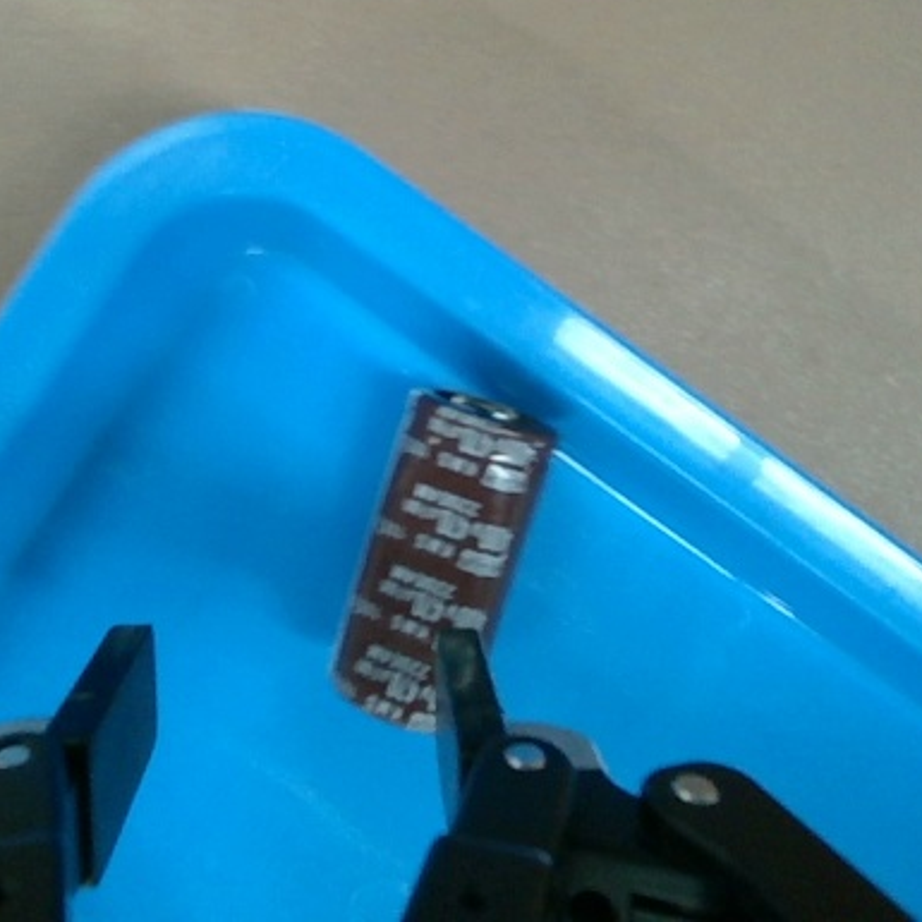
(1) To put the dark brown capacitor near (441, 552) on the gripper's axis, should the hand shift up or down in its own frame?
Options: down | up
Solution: up
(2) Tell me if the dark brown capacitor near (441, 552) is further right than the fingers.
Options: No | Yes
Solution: Yes
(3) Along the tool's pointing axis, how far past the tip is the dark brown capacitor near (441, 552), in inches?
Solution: 0.4 in
